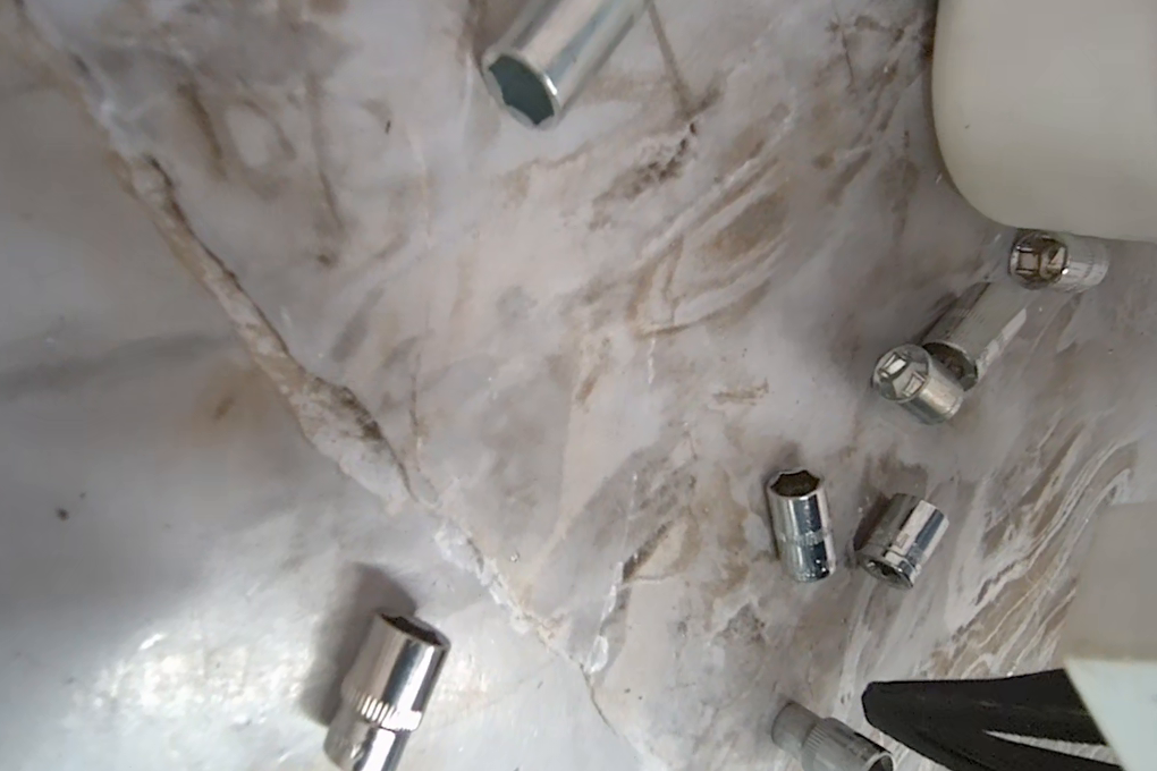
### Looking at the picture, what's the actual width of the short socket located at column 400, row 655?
0.6 inches

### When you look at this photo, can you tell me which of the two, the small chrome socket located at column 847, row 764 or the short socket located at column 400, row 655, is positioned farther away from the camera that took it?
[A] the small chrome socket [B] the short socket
[A]

